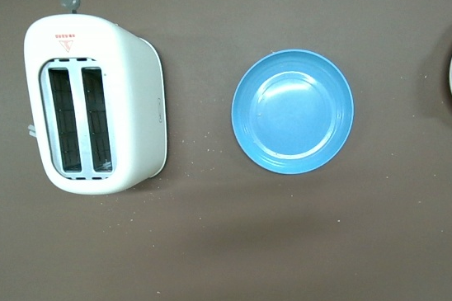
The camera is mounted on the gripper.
How wide should I open the fingers to get around the round blue plate, in millimeters? Tell me briefly.
Side to side, the width of the round blue plate is about 196 millimeters.
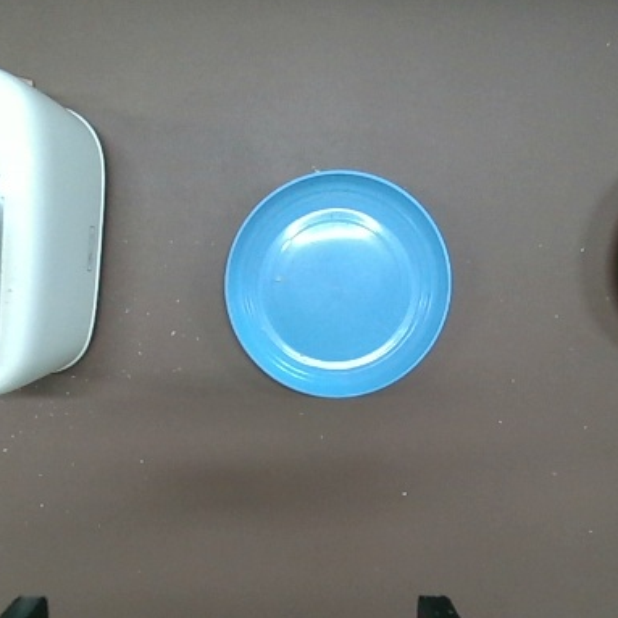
How wide should I open the fingers to get around the blue plate, in millimeters? Tell me briefly.
Side to side, the width of the blue plate is about 197 millimeters.
